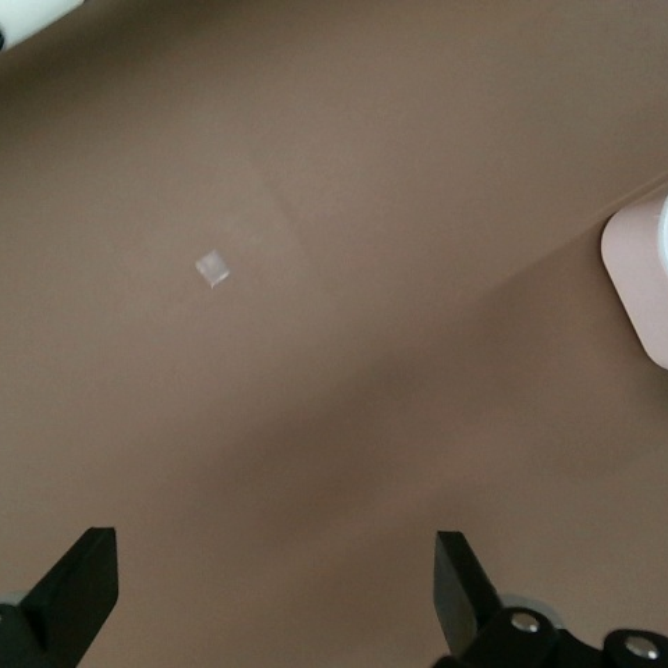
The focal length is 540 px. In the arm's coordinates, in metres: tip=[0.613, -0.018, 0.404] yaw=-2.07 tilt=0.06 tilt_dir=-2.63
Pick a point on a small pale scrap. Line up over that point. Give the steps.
Small pale scrap: at (212, 267)
Going straight down, the gripper lands at: (281, 352)
Gap right in the image ≈ -0.069 m
Gap up in the image ≈ 0.089 m
Image right, in the arm's axes = (cos(yaw), sin(yaw)) = (cos(-2.07), sin(-2.07)) = (-0.479, -0.878)
Image up, in the arm's axes = (-sin(yaw), cos(yaw)) = (0.878, -0.479)
Move = gap right × image right + gap up × image up = -0.069 × (-0.479, -0.878) + 0.089 × (0.878, -0.479) = (0.111, 0.018) m
New position = tip + move = (0.613, -0.018) + (0.111, 0.018) = (0.724, 0.000) m
Distance to move = √(0.111² + 0.018²) = 0.112 m
Lined up before the move (within 0.02 m)? 0.112 ≥ 0.02, so no
